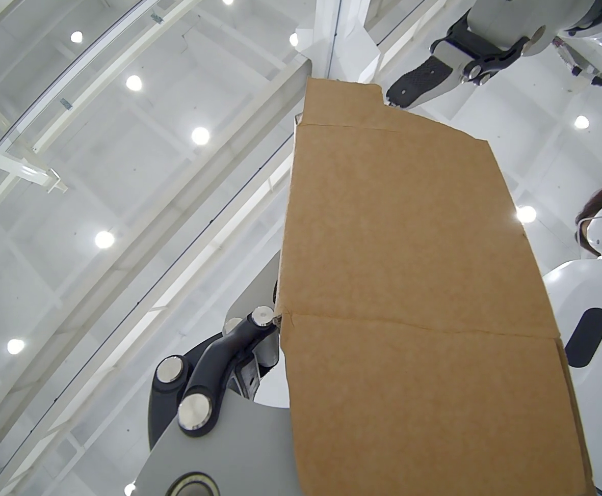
Which is nearer to us in this shot, the cardboard at pixel [417, 288] or point [253, 194]?

The cardboard at pixel [417, 288]

What distance is point [254, 235] from the camera at?

~3.73 m

Please tell me the depth of point [183, 75] as seen from the camera.

~3.30 m

Does the camera see point [418, 466] from a shorter distance than point [131, 133]? True or false?

True

Tell me the distance from the viewpoint to point [227, 270].

~3.72 m

From the camera, how far is point [479, 196]?

~0.09 m

Based on this photo, what's the distance between point [227, 270] and the cardboard at pixel [417, 288]?

~3.86 m

